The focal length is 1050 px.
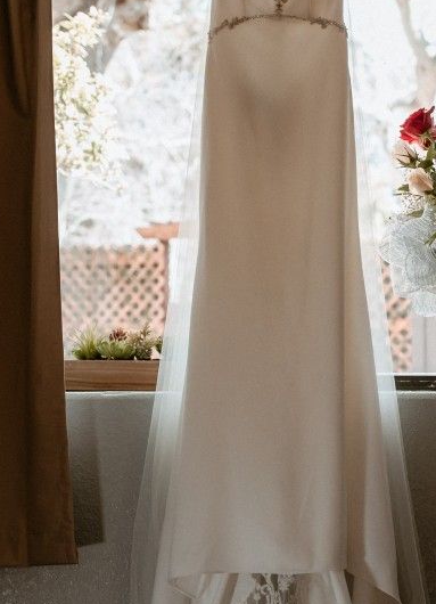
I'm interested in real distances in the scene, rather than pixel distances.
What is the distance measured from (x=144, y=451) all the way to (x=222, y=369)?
468 millimetres

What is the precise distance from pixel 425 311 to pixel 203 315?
76 centimetres

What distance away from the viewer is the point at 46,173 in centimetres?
244

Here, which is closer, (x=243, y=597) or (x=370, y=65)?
(x=243, y=597)

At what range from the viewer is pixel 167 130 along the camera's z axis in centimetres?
306

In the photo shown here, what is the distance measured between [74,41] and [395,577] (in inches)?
70.7

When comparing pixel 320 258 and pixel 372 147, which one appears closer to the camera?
pixel 320 258

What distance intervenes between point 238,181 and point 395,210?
866 mm

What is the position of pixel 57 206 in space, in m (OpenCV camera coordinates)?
(-0.37, -0.22, 2.46)

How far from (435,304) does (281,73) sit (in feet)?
2.54

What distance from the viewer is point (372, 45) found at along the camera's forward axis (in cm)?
303

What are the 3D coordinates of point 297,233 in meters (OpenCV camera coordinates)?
(0.17, -0.14, 2.18)

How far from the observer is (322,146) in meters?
2.18

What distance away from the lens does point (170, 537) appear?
2182mm

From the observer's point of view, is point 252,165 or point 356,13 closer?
point 252,165

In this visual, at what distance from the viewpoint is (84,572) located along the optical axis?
2488 millimetres

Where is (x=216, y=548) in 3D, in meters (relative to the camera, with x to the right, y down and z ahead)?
(0.00, 0.49, 2.09)

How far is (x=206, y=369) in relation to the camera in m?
2.14

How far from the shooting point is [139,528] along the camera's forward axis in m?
2.28

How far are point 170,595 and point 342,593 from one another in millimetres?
367

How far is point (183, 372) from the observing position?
2.24 meters
